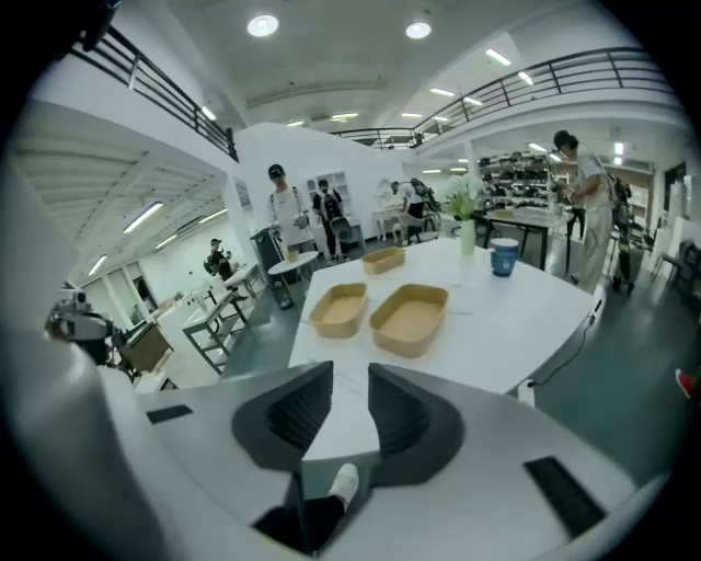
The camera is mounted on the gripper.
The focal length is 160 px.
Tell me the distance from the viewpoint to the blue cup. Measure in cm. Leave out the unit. 33
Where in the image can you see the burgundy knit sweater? no burgundy knit sweater in view
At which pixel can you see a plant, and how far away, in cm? 468,232, 50 centimeters
